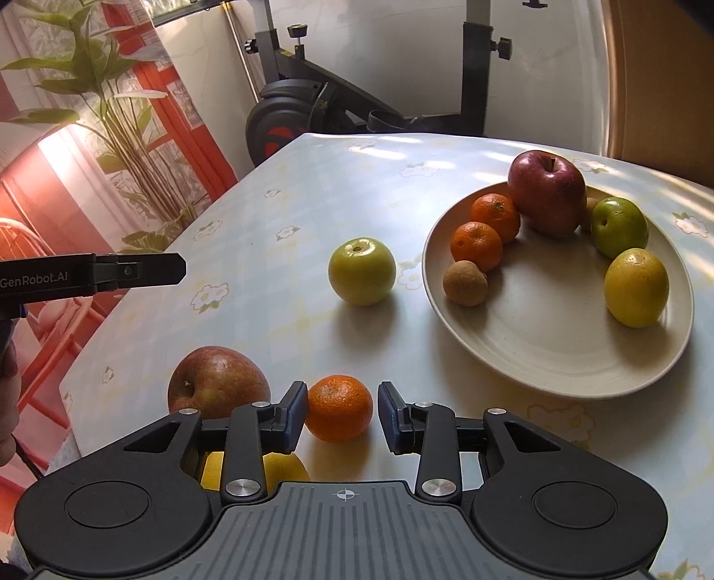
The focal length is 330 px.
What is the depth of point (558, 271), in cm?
19.8
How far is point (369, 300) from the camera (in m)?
0.22
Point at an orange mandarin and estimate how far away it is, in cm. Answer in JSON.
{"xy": [339, 414], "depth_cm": 13.9}
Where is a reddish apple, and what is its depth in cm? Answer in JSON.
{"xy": [219, 379], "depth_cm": 16.6}
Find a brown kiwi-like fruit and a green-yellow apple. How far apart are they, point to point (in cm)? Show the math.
Brown kiwi-like fruit: at (465, 282), depth ~ 19.3 cm
Green-yellow apple: at (363, 270), depth ~ 21.4 cm
Offset across the image ~ 6.2 cm
Depth offset = 21.4 - 19.3 = 2.1 cm
Straight-line distance = sqrt(offset across the image**2 + depth offset**2) = sqrt(6.2**2 + 2.1**2) = 6.5 cm
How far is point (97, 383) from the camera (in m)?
0.29
